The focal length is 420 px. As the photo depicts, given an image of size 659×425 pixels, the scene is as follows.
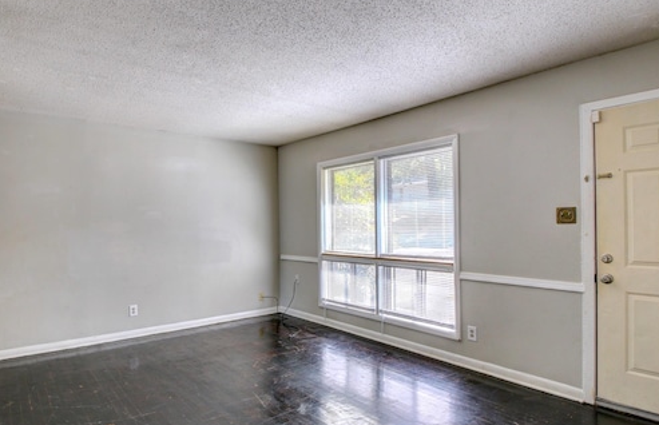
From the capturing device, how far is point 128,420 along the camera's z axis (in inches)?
108

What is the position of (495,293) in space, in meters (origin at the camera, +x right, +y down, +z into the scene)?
(1.41, 0.69, 3.59)

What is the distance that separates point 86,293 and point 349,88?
3.54m

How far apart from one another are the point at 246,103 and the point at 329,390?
2693 millimetres

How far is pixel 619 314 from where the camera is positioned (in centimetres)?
292

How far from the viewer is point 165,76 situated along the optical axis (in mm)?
3294

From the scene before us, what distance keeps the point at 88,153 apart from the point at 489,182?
13.6 ft

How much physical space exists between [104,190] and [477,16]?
4.11m

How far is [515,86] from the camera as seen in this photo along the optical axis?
3506 millimetres

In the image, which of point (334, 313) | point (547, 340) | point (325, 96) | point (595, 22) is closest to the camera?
point (595, 22)

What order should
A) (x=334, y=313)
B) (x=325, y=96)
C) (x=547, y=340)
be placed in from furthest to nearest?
1. (x=334, y=313)
2. (x=325, y=96)
3. (x=547, y=340)

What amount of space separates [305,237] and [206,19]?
3.65 meters

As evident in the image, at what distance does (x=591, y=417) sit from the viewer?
9.19ft

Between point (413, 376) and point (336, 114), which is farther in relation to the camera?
point (336, 114)

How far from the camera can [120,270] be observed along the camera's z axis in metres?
4.71

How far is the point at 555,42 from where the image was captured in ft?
9.26

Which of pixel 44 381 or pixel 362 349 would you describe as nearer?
pixel 44 381

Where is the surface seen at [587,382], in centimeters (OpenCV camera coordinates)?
(184, 122, 300)

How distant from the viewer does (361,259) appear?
4916 mm

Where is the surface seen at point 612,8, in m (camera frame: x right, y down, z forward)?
(1.56, -1.12, 2.41)

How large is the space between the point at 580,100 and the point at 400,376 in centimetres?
256

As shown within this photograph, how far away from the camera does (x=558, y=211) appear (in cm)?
323
